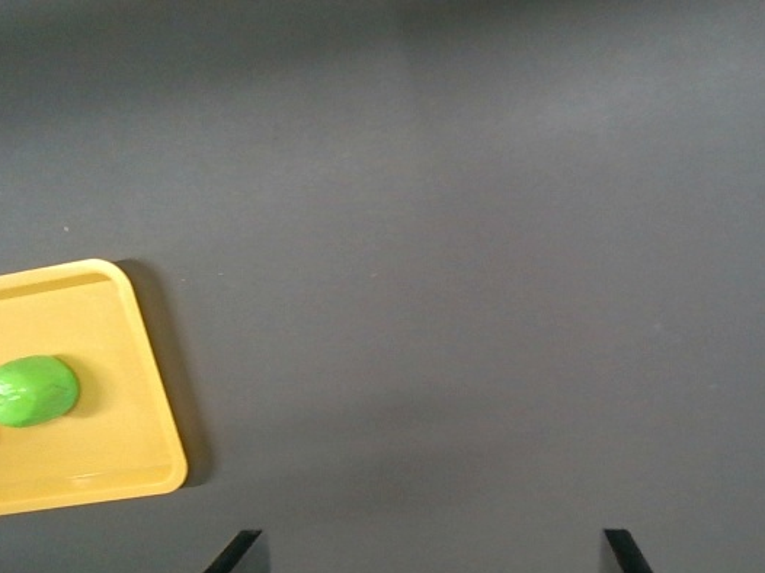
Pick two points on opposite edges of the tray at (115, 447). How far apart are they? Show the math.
True span ~ 27.0 cm
Edges: (59, 265), (90, 501)
Span in the image = sqrt((90 - 59)**2 + (501 - 265)**2) = 238 px
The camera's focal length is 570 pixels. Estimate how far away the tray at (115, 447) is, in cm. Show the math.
Depth = focal length * true span / span in the image = 570 * 27.0 / 238 = 64.7 cm
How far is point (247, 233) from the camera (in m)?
0.575
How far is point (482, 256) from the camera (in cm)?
56.3
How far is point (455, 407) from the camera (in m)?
0.605
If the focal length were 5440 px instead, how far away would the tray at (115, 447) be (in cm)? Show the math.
Depth = focal length * true span / span in the image = 5440 * 27.0 / 238 = 617.1 cm
